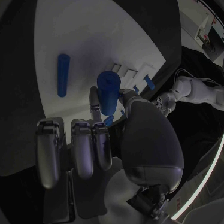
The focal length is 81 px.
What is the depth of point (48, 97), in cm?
10.0
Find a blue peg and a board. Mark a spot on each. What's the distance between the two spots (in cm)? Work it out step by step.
Blue peg: pixel (63, 74), depth ~ 7.9 cm
Board: pixel (97, 21), depth ~ 6.8 cm
Difference across the image ~ 6.0 cm
Depth difference = 7.9 - 6.8 = 1.1 cm
Total distance = sqrt(difference across the image**2 + depth difference**2) = sqrt(6.0**2 + 1.1**2) = 6.1 cm
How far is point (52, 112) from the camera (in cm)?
12.5
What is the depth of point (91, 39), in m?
0.081
